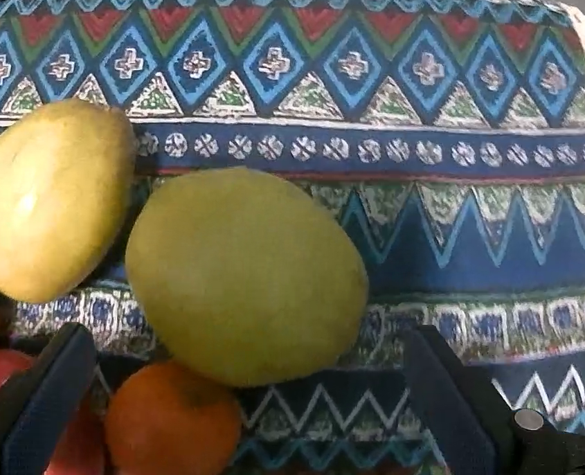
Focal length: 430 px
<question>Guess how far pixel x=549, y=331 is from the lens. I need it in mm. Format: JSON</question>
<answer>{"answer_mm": 156}</answer>
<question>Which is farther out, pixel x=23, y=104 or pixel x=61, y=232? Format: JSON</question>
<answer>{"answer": "pixel x=23, y=104"}</answer>
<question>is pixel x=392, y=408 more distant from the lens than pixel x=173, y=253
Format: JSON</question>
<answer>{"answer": true}</answer>
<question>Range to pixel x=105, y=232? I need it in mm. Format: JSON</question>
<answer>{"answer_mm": 135}</answer>
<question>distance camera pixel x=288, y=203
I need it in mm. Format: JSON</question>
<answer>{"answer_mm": 124}</answer>
